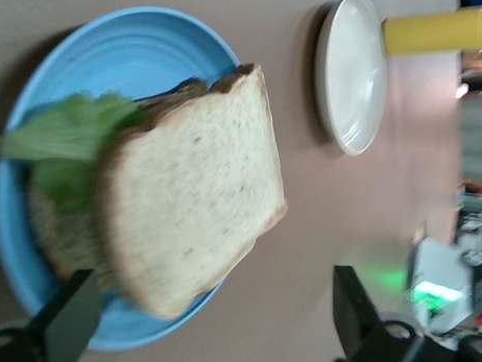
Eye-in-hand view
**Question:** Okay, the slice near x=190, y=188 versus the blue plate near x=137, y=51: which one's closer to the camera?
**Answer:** slice

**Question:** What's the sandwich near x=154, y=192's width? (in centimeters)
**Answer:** 15.3

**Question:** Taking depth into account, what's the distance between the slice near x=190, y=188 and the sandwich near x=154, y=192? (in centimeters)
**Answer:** 2.4

